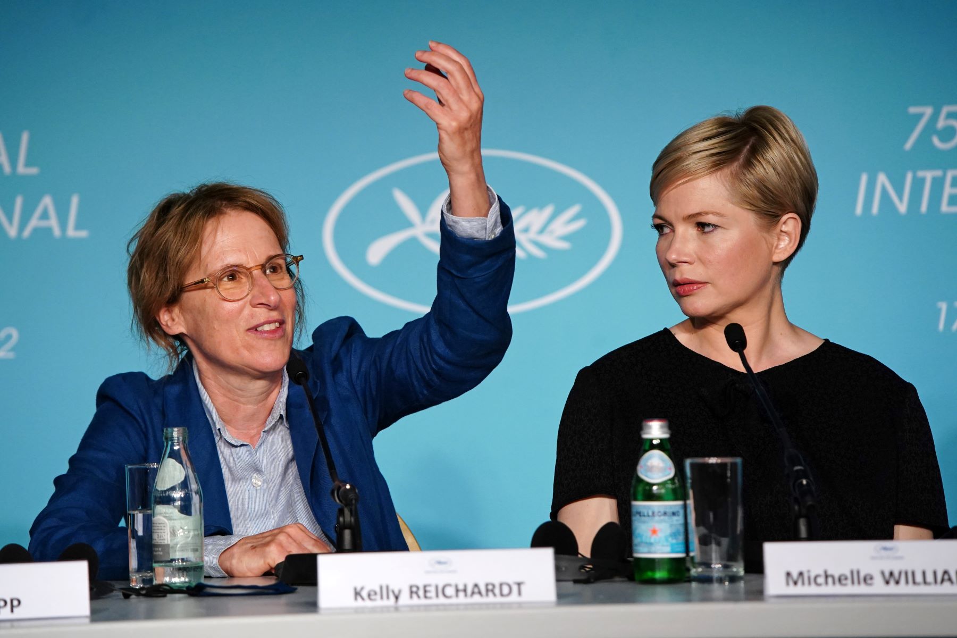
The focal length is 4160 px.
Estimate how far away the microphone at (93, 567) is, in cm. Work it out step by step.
Edges: (69, 545), (108, 593)
Physical span parallel to the image plane ~ 7.1 cm
Span in pixels = sqrt((108 - 69)**2 + (593 - 545)**2) = 62 px
Depth = focal length * physical span / span in pixels = 4160 * 7.1 / 62 = 476.4 cm
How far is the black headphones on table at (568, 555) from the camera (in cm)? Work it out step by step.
Edges: (531, 547), (627, 550)
Physical span parallel to the image plane ~ 11.0 cm
Span in pixels = sqrt((627 - 531)**2 + (550 - 547)**2) = 96 px
Depth = focal length * physical span / span in pixels = 4160 * 11.0 / 96 = 476.7 cm
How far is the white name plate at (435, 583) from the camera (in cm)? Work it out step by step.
Edges: (317, 581), (554, 574)
Physical span parallel to the image plane ~ 25.6 cm
Span in pixels = sqrt((554 - 317)**2 + (581 - 574)**2) = 237 px
Depth = focal length * physical span / span in pixels = 4160 * 25.6 / 237 = 449.4 cm
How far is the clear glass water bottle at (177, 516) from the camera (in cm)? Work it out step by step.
Edges: (178, 427), (177, 586)
Physical span parallel to the image plane ~ 18.1 cm
Span in pixels = sqrt((178 - 177)**2 + (586 - 427)**2) = 159 px
Depth = focal length * physical span / span in pixels = 4160 * 18.1 / 159 = 473.6 cm
